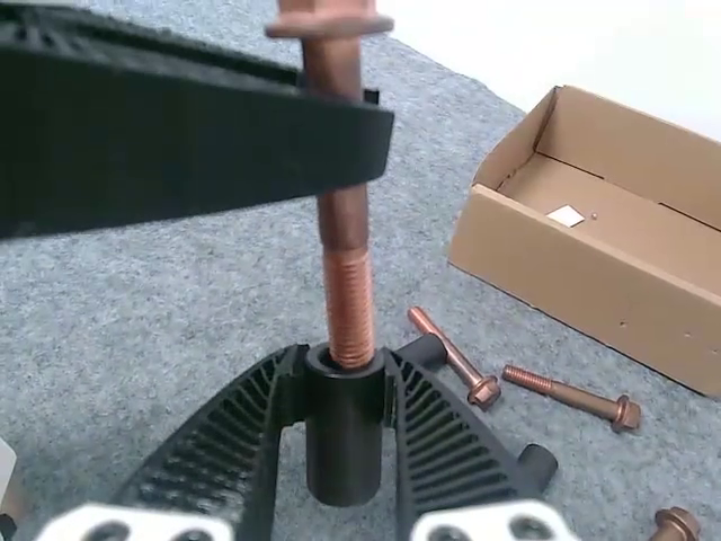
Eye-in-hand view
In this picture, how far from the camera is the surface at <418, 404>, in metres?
Close to 0.106 metres.

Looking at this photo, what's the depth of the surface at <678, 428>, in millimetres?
288 millimetres from the camera.

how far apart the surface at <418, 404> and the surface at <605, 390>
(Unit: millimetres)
My estimate is 236 millimetres.

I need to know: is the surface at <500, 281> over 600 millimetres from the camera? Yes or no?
No.

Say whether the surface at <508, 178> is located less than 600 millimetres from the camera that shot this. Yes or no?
Yes.

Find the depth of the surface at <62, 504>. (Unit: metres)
It's about 0.224 metres away.

